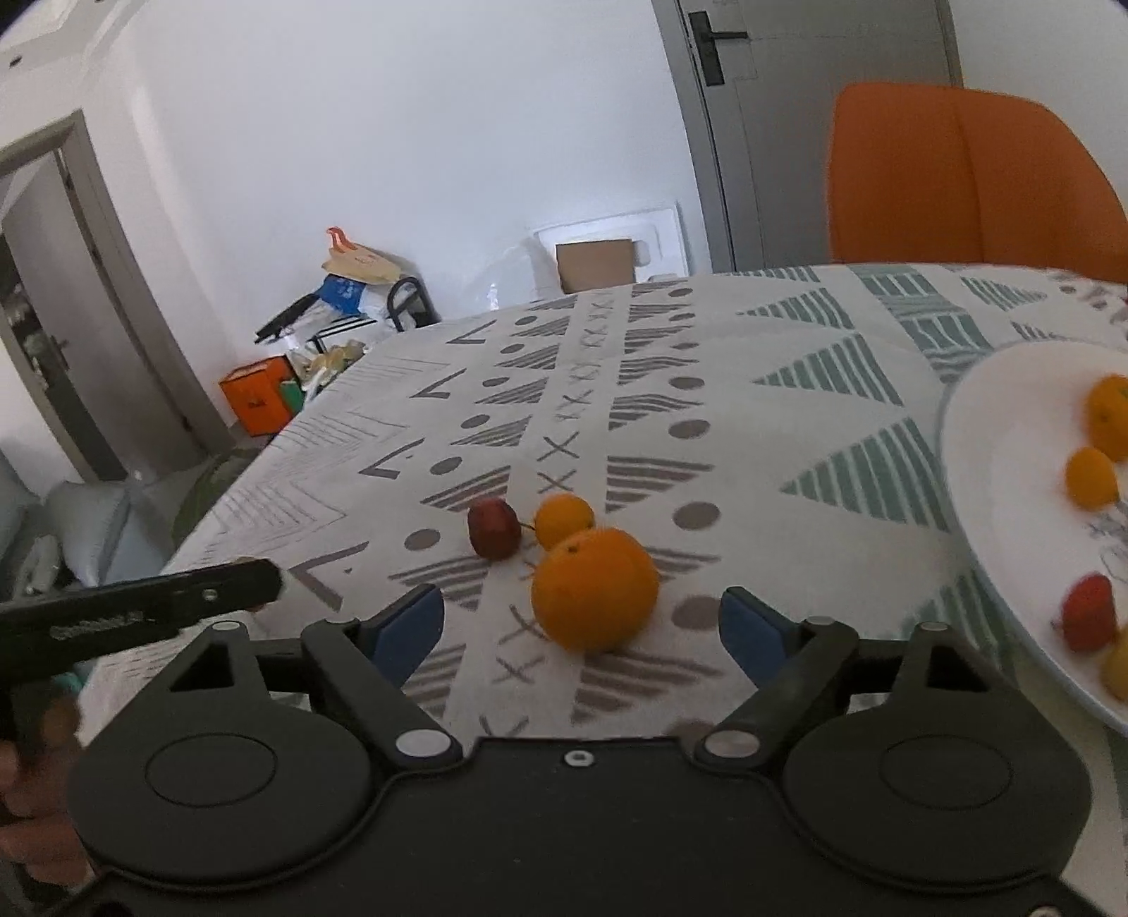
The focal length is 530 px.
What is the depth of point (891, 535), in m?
0.169
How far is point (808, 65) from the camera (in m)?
1.024
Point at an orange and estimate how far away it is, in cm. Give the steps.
Pixel: (594, 589)
Opposite edges: (541, 626), (650, 556)
Span in the image = √((650 − 541)² + (626 − 556)²) = 130 px
Real span ≈ 4.2 cm
Distance = focal length × real span ÷ span in the image = 530 × 4.2 ÷ 130 = 17.1 cm
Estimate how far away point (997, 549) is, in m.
0.123
